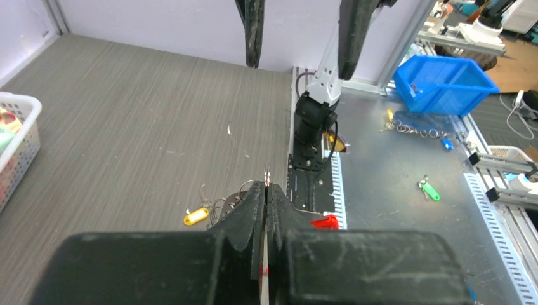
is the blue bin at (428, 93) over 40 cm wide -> No.
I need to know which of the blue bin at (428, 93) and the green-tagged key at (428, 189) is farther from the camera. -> The blue bin.
